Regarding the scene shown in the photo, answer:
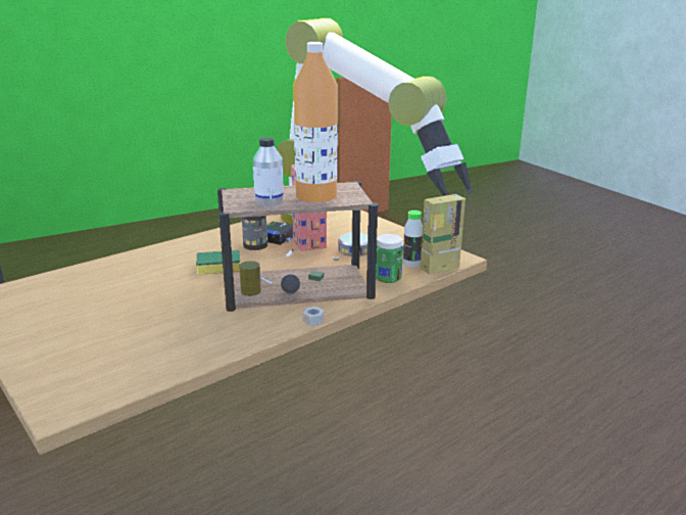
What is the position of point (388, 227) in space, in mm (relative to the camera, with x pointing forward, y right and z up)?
(1805, 128, 85)

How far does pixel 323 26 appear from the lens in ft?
5.277

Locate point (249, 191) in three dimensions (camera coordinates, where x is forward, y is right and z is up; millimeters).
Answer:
(1398, -204, 144)

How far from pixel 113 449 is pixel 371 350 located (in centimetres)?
116.2

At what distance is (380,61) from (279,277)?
0.590m

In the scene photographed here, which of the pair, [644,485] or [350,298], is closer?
[350,298]

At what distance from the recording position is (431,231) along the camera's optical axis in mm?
1479

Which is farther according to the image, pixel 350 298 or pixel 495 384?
pixel 495 384

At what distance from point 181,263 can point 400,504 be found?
1.094 m

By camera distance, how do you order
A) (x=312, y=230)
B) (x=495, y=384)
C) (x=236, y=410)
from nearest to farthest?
(x=312, y=230)
(x=236, y=410)
(x=495, y=384)

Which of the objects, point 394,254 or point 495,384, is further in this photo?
point 495,384

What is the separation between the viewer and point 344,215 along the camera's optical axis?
6.218ft

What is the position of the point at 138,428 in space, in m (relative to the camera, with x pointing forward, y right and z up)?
(2.402, -0.769, -0.642)

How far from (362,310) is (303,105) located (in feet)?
1.438

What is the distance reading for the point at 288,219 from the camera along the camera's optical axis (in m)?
1.814

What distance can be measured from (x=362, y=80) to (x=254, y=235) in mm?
473

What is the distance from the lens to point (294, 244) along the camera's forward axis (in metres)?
1.685

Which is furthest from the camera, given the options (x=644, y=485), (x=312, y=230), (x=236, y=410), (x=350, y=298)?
(x=236, y=410)

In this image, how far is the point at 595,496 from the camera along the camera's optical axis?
2.111m

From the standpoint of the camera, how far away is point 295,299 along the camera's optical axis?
137.8 centimetres

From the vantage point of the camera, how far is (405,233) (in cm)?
153.8

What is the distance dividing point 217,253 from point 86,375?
49.9 centimetres

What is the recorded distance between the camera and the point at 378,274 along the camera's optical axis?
1.476 m
